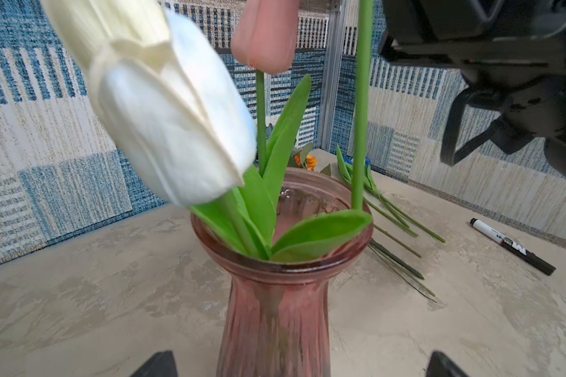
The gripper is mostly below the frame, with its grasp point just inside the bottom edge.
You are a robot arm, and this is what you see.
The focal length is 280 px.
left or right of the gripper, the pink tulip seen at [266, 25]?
It's left for the pink tulip seen at [266, 25].
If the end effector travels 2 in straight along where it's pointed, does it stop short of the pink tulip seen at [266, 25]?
yes
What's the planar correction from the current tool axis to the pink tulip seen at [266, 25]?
It's 0.7 in left and 3.9 in up in the gripper's frame.
